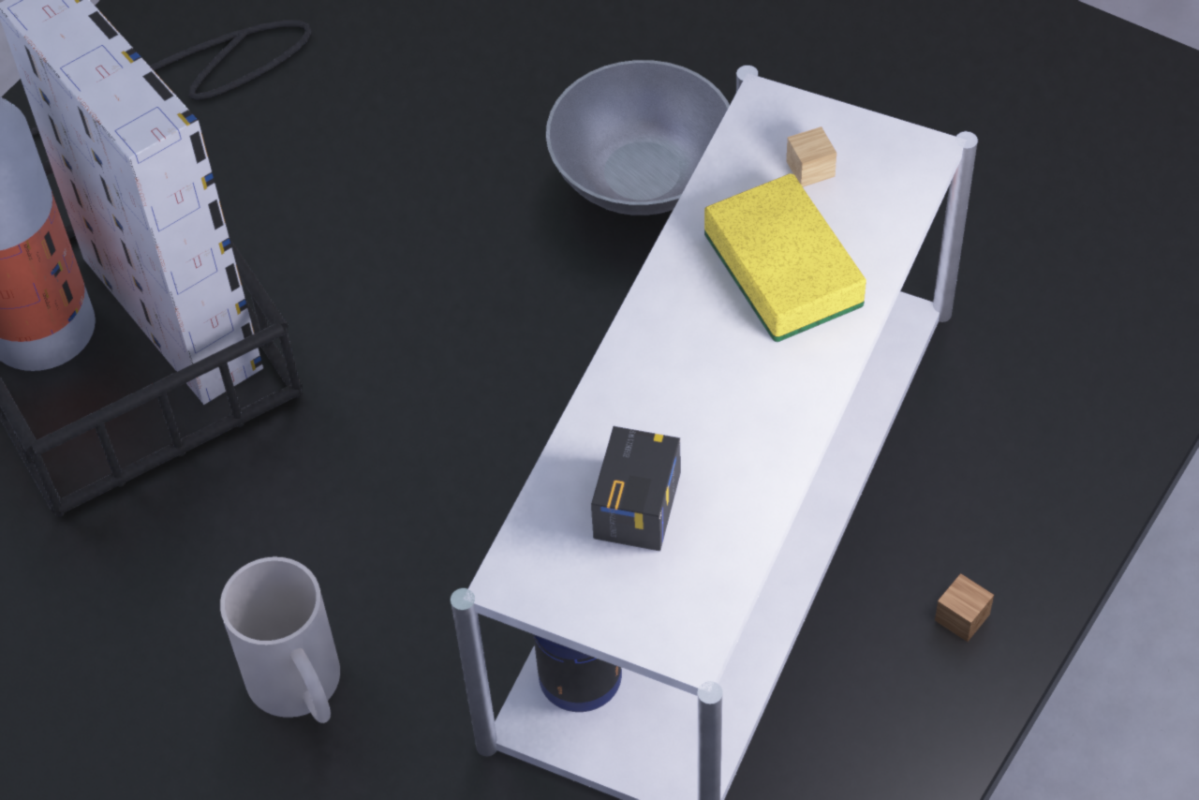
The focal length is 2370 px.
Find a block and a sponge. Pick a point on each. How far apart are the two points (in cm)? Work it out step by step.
Block: pixel (811, 156), depth: about 169.0 cm
Sponge: pixel (784, 258), depth: about 163.5 cm
Offset across the image: about 7.9 cm
Depth offset = 169.0 - 163.5 = 5.5 cm
Straight-line distance = sqrt(offset across the image^2 + depth offset^2) = sqrt(7.9^2 + 5.5^2) = 9.6 cm
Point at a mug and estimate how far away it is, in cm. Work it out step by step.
Location: (275, 614)
Edge pixels: (235, 655), (330, 630)
Apparent size = sqrt((330 - 235)^2 + (655 - 630)^2) = 98 px
Real size: about 6.8 cm
Distance from the camera = focal length * real size / apparent size = 2370 * 6.8 / 98 = 164.4 cm
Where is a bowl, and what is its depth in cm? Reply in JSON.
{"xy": [634, 134], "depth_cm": 201.6}
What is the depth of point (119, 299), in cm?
193.2
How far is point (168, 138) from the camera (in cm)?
164.2
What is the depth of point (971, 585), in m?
1.730
